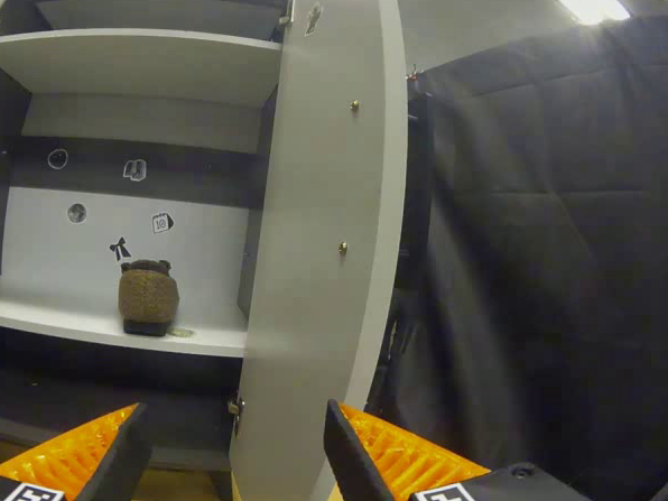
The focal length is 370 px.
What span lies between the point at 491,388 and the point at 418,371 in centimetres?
27.6

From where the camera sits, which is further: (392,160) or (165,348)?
(165,348)

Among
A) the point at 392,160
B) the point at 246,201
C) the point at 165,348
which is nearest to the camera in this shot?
the point at 392,160

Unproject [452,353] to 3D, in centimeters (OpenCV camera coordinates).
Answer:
(36.7, 33.3, 98.9)

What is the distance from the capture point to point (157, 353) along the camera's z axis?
0.577m

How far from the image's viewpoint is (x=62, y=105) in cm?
50.3

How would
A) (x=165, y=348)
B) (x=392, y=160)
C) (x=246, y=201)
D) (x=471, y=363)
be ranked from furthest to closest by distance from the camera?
1. (x=471, y=363)
2. (x=246, y=201)
3. (x=165, y=348)
4. (x=392, y=160)

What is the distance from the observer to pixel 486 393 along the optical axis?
0.861 metres

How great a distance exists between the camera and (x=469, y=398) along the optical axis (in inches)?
35.36

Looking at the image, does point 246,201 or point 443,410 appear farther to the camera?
point 443,410

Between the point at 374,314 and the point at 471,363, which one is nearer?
the point at 374,314

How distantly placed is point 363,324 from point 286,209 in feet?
0.584

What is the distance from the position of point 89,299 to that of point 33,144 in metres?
0.387

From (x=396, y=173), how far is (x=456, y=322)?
932mm

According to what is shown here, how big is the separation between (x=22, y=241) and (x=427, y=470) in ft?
2.441

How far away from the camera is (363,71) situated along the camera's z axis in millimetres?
199

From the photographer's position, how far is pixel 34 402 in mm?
350

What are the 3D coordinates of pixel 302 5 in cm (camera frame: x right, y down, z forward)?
(-1.2, -33.8, 34.1)

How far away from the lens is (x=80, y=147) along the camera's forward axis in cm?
53.0

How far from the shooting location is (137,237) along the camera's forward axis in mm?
589

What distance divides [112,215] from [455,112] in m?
1.056

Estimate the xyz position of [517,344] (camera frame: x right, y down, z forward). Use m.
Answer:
(0.501, 0.264, 0.830)

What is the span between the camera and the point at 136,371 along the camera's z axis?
1.850ft
